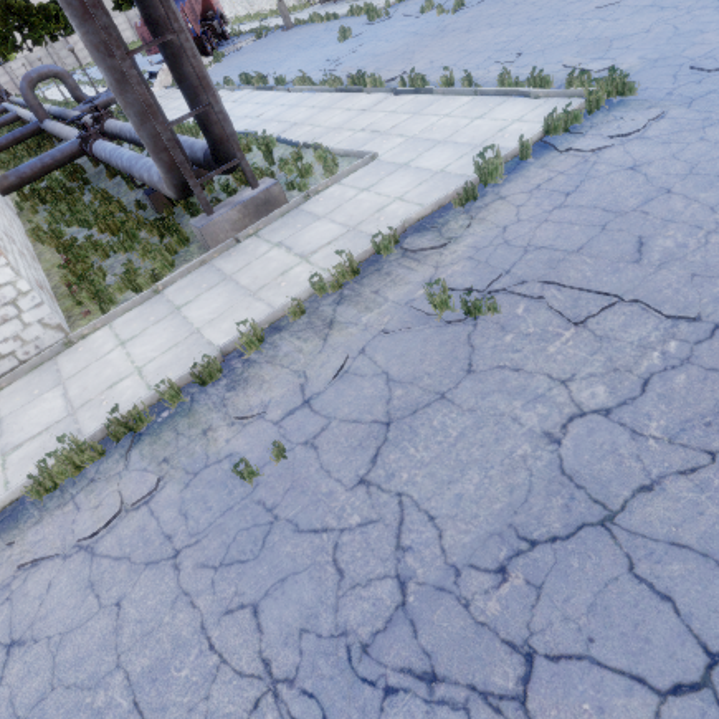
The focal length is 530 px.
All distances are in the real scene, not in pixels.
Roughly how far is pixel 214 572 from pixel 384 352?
2867mm

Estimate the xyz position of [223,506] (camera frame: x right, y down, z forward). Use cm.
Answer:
(-131, 143, 519)

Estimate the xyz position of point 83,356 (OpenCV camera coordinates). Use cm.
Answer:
(-440, -6, 859)

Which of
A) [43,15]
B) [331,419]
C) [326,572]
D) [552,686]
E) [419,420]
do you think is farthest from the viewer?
[43,15]

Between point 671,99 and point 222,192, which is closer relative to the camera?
point 671,99

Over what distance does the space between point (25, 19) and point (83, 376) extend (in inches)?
3295

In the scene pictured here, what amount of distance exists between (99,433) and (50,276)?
23.3ft

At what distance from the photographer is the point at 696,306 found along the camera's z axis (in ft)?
16.3

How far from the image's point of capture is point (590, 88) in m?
9.46

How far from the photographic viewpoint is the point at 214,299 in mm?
8532

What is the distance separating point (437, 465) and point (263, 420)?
7.12 ft

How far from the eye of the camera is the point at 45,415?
24.8 ft

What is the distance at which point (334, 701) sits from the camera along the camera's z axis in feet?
11.7

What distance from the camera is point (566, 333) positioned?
534 centimetres

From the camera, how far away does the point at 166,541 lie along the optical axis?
511cm

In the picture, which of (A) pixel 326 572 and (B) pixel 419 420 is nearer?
(A) pixel 326 572

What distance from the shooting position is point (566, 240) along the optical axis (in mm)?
6522

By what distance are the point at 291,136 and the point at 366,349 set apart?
9.97 m

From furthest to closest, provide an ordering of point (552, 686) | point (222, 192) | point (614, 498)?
1. point (222, 192)
2. point (614, 498)
3. point (552, 686)

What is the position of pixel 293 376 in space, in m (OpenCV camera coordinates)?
(-0.78, 0.19, 6.31)

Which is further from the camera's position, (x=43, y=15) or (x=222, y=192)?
(x=43, y=15)

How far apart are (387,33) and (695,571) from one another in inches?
870

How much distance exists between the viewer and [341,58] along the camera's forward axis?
1977 centimetres
